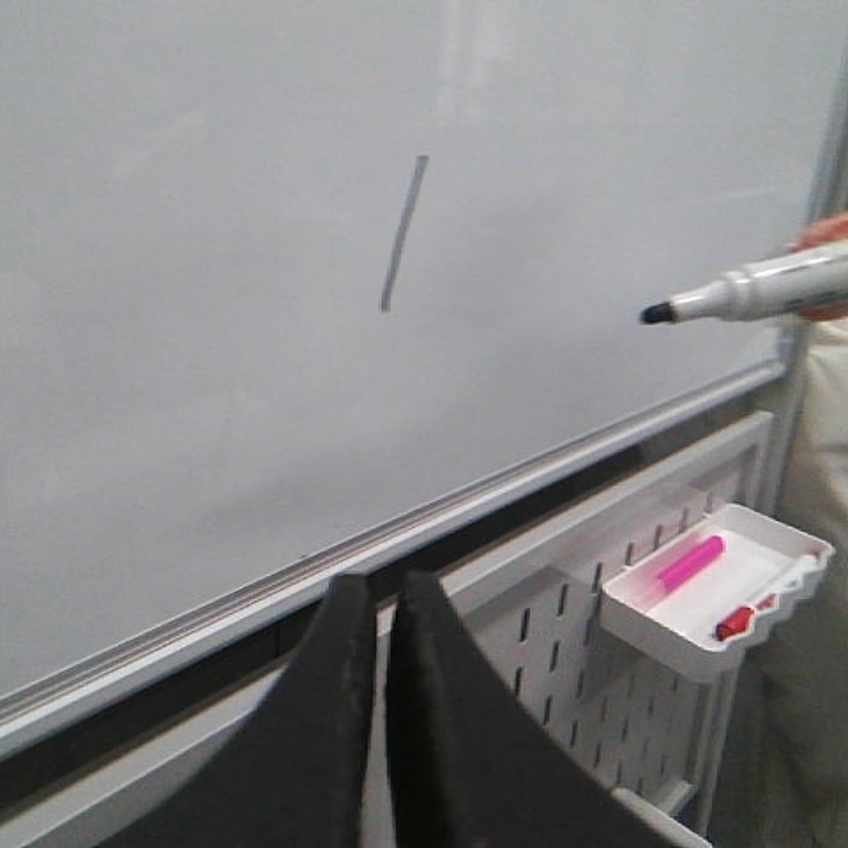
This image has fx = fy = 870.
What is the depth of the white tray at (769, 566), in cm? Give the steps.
Real span ≈ 9.4 cm
Edges: (675, 541), (765, 638)
Apparent span = sqrt((765 - 675)^2 + (638 - 541)^2) = 132 px
Distance from the camera = focal length * real span / apparent span = 870 * 9.4 / 132 = 62.0 cm
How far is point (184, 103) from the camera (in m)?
0.271
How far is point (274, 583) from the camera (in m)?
0.351
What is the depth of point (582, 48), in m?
0.404
